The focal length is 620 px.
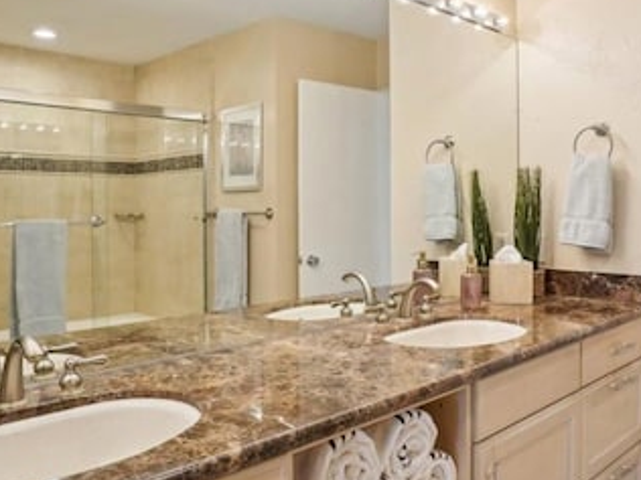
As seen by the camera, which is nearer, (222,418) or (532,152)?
(222,418)

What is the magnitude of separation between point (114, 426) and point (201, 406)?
175mm

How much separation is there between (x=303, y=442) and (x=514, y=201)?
5.68ft

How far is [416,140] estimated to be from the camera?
7.62 ft

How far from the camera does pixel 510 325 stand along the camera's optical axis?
1.97 metres

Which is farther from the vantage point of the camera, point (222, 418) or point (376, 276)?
point (376, 276)

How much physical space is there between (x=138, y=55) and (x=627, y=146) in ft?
5.67

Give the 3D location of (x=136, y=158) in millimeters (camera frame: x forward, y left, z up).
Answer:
(1582, 433, 200)

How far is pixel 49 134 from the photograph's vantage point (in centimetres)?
145

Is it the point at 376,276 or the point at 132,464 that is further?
the point at 376,276

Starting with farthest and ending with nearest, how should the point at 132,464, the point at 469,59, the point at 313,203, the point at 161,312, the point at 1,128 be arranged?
the point at 469,59
the point at 313,203
the point at 161,312
the point at 1,128
the point at 132,464

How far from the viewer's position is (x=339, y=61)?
202cm

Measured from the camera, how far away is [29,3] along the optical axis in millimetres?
1424

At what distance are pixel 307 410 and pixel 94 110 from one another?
2.77 ft

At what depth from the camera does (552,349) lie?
1.71 m

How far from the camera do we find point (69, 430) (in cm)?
125

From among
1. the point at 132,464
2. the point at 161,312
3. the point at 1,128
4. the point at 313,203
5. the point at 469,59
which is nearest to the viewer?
the point at 132,464

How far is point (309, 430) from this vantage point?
3.67 feet

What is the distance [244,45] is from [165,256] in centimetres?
62

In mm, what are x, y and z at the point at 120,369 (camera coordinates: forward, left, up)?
(1477, 430, -283)

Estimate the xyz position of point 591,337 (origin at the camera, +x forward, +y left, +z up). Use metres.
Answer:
(1.90, -0.86, -0.31)

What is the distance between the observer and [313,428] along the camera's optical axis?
1.12m

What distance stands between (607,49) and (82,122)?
6.16 ft
